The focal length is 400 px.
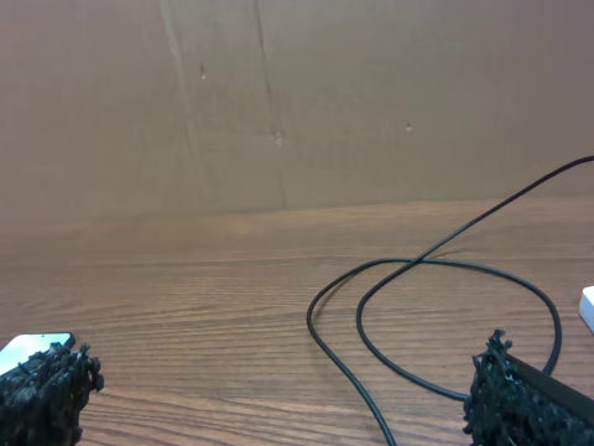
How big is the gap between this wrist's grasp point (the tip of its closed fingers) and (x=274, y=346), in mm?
291

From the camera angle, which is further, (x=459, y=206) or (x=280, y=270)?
(x=459, y=206)

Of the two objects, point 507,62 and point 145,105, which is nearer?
point 507,62

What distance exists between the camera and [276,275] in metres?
0.485

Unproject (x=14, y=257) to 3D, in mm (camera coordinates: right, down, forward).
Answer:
(-467, 56, 644)

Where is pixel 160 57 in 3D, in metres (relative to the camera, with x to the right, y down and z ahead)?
(-0.206, -0.249, 0.596)

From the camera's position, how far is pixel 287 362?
354 millimetres

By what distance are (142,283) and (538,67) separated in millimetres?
573

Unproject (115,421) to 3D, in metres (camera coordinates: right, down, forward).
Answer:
(-0.147, 0.161, 0.320)

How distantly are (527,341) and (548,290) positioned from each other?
0.081 m

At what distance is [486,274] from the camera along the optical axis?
0.428 metres

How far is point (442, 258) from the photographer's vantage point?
46.3 centimetres

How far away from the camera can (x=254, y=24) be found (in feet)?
1.806

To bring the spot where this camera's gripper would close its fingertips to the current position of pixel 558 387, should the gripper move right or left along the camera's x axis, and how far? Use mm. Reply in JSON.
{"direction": "right", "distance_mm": 50}

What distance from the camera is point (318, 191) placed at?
25.22 inches

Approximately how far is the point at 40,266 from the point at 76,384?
61.3 centimetres

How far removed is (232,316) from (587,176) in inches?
20.07

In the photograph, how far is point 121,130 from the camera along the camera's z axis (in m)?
0.661

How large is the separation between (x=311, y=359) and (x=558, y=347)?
0.200 m

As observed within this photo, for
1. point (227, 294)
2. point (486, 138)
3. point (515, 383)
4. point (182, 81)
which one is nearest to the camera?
point (515, 383)

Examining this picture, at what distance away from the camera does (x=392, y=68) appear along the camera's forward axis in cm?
54.4

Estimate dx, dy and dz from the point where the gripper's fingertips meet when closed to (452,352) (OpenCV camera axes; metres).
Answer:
(0.133, 0.074, 0.245)

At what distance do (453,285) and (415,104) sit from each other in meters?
0.267

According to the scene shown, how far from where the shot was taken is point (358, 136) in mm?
592

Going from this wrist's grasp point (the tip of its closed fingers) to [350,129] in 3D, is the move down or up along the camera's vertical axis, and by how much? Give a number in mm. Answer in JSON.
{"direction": "up", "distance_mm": 171}

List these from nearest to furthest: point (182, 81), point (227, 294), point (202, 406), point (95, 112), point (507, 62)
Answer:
point (202, 406) < point (227, 294) < point (507, 62) < point (182, 81) < point (95, 112)

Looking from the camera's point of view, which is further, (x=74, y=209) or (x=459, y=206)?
(x=74, y=209)
